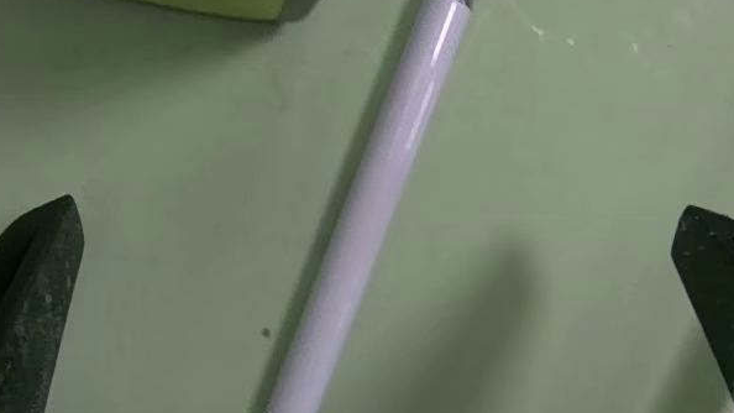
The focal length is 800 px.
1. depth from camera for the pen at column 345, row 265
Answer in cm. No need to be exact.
15
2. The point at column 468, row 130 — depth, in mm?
154
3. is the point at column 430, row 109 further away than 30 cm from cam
no
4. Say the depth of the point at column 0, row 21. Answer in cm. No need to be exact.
14
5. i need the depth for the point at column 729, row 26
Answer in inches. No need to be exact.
6
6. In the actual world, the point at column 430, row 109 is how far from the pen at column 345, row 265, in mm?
33
